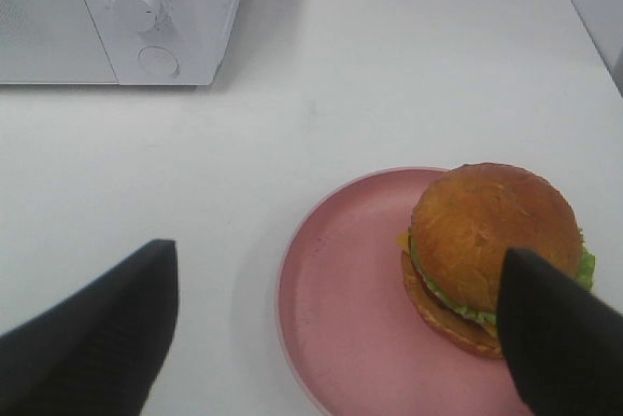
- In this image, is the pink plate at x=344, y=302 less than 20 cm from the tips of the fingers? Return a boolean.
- False
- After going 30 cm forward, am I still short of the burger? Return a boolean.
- False
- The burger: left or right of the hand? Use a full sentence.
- The burger lies to the gripper's right.
